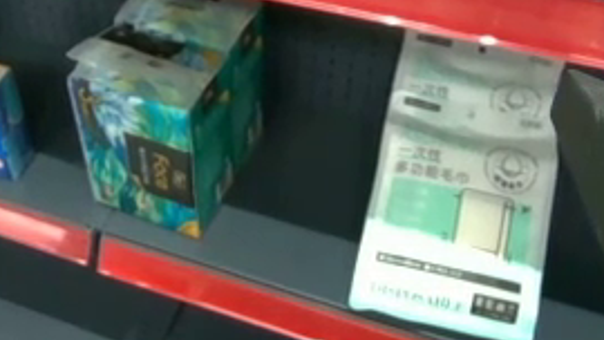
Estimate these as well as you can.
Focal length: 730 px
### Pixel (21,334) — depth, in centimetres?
100.9 centimetres

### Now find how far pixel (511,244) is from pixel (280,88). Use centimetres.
32.5 centimetres

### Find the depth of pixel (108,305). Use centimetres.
106.3 centimetres

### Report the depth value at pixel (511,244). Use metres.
0.722 metres

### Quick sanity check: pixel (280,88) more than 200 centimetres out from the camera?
no

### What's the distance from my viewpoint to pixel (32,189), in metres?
0.772 metres

